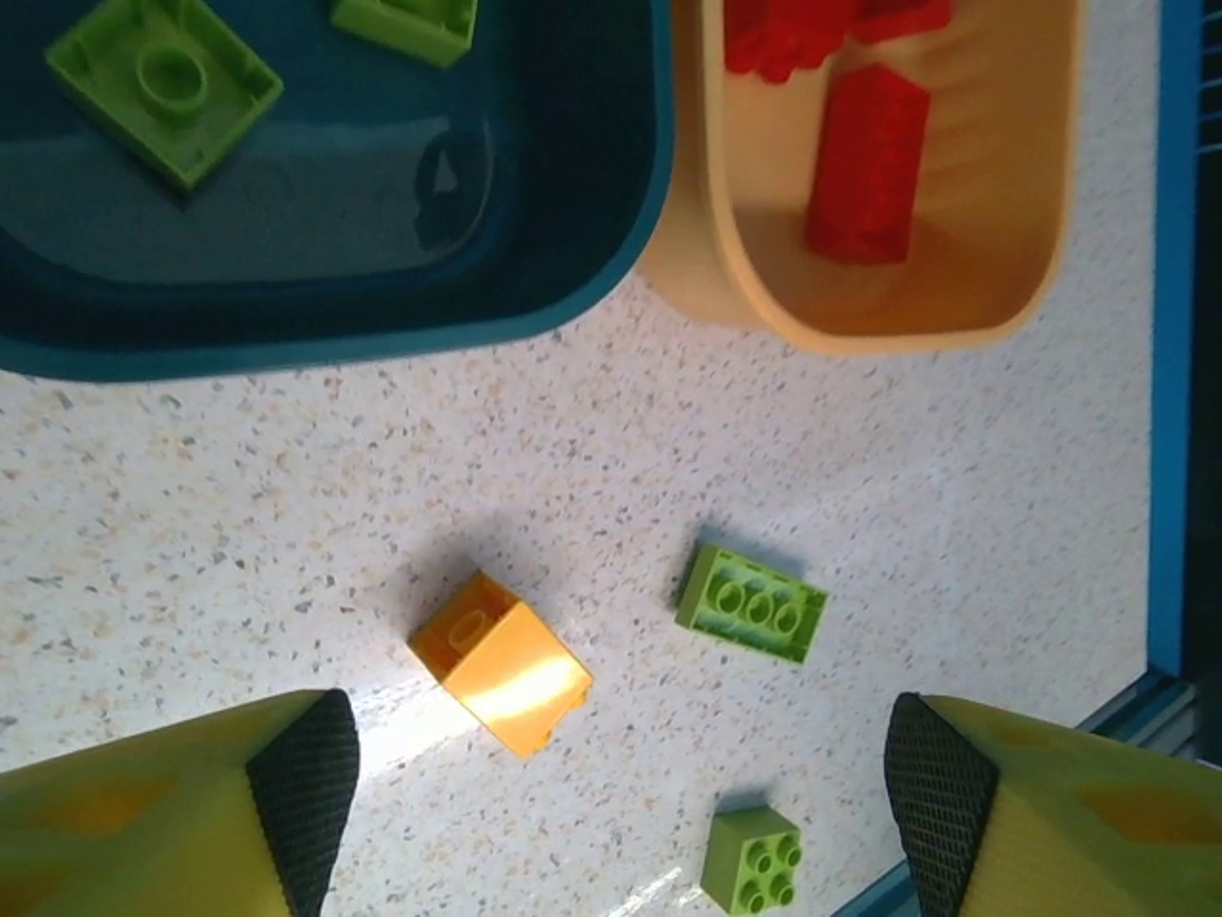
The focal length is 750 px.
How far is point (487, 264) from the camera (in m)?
0.21
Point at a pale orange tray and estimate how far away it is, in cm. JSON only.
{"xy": [728, 258], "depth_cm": 18.9}
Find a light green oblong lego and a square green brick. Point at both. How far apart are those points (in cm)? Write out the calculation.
Light green oblong lego: pixel (745, 602), depth ≈ 28.0 cm
Square green brick: pixel (753, 858), depth ≈ 28.4 cm
Gap in the image plane ≈ 10.0 cm
Depth gap = 28.4 − 28.0 = 0.4 cm
Straight-line distance = √(gap in the image plane² + depth gap²) = √(10.0² + 0.4²) = 10.0 cm
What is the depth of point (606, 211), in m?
0.18
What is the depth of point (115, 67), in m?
0.15
